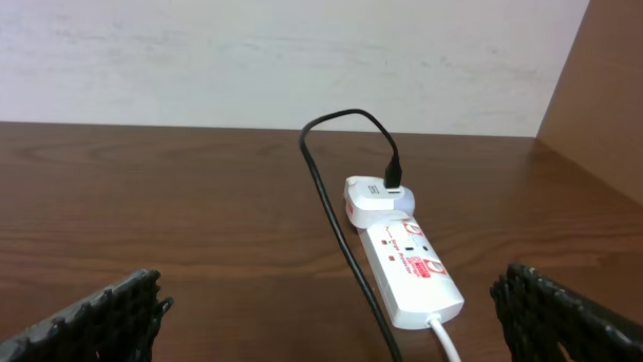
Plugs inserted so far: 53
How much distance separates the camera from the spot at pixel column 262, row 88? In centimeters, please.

58.5

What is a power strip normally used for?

It is used to supply electricity to several devices from one wall outlet.

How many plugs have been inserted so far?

So far, 53 plugs have been inserted.

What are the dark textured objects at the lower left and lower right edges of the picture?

They are the fingers of the gripper.

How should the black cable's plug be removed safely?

Grip the plug itself and pull it straight out, rather than tugging on the cable.

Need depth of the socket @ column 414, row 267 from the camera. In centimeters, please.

31.0

